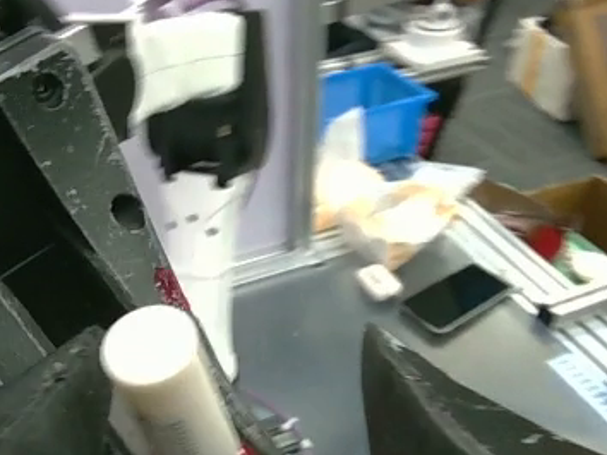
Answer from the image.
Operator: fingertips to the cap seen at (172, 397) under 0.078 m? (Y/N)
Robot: Y
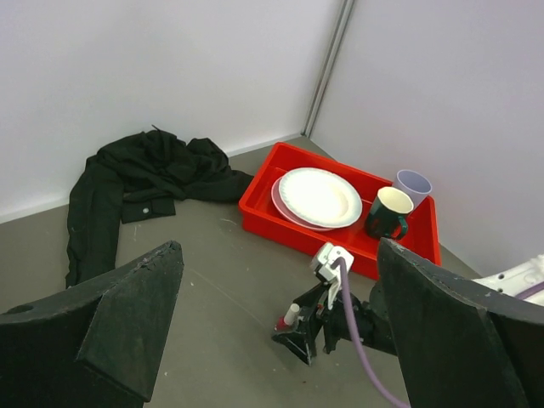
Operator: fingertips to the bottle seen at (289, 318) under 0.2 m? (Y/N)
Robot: N
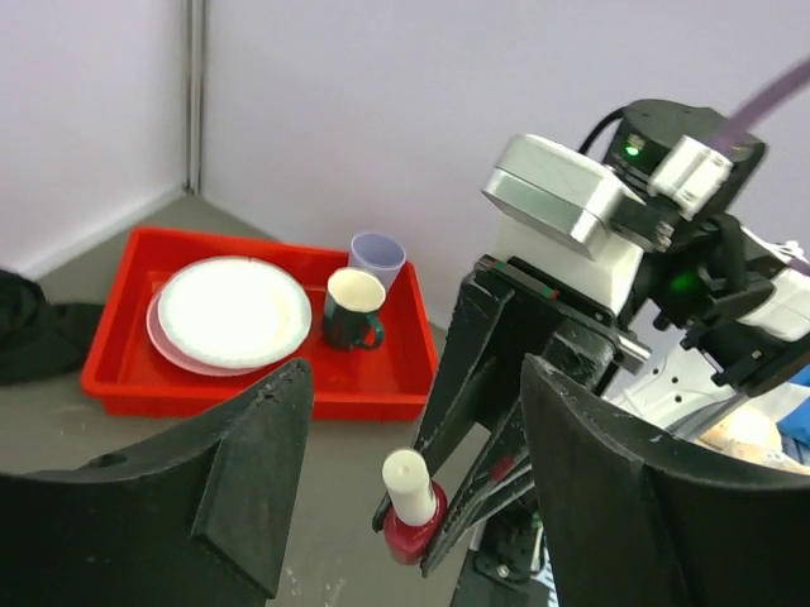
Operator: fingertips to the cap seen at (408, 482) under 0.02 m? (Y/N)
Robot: N
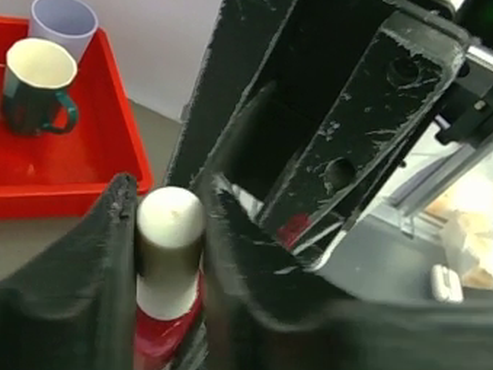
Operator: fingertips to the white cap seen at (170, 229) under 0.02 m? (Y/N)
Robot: N
